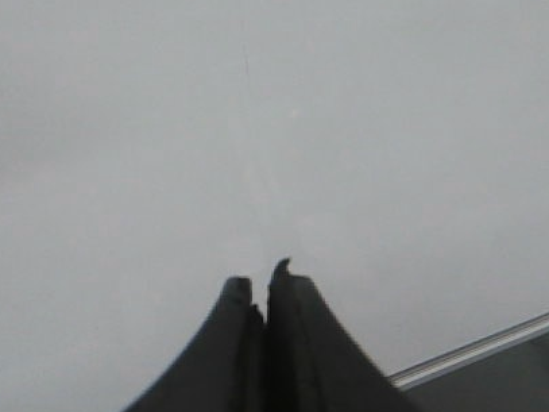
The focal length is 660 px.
Input: Tell me the distance from the viewpoint to pixel column 235, row 26. (in mm) A rough figure will do.
Output: approx. 336mm
Input: How far off is pixel column 444, row 84 from whoever took this picture, in mm? A rough figure will do.
Output: approx. 396mm
Input: Please tell me whether pixel column 111, row 219 or pixel column 412, row 199 is farther from the camera.
Output: pixel column 412, row 199
Input: From where the camera sits, does pixel column 491, row 127 lie nearer than pixel column 37, row 123? Write 1 for yes and 0 for no.
Output: 0
Input: How far from pixel column 111, row 219 is pixel column 412, row 199, in mm? A rough figure will do.
Output: approx. 189mm
